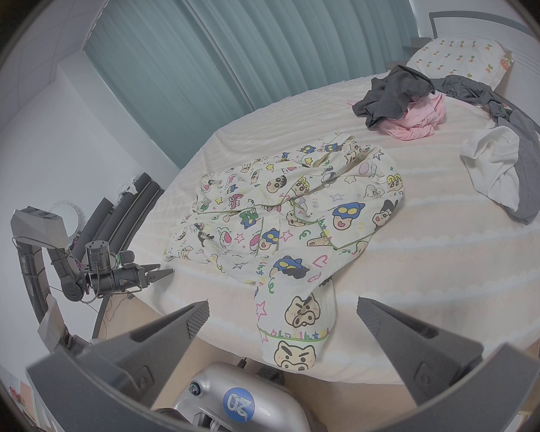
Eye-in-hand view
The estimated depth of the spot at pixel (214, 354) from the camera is 24.6 inches.
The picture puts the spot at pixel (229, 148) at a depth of 31.4 inches.
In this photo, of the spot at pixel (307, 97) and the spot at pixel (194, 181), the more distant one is the spot at pixel (307, 97).
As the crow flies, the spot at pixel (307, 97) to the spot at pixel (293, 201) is 36.4 inches.
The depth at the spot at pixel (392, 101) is 10.9 inches.
